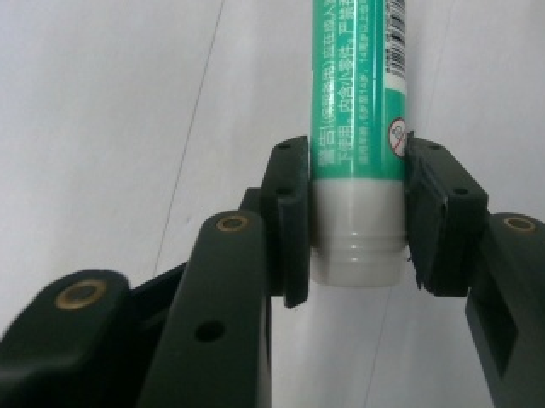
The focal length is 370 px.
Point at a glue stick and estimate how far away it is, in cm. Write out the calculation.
Position in the image: (358, 26)
Edges: (312, 142), (404, 142)
Size in pixels = 404 − 312 = 92 px
Real size ≈ 2.1 cm
Depth = focal length × real size / size in pixels = 370 × 2.1 / 92 = 8.4 cm
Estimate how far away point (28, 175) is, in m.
0.150
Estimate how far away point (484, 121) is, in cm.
14.5
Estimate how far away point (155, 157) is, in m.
0.148
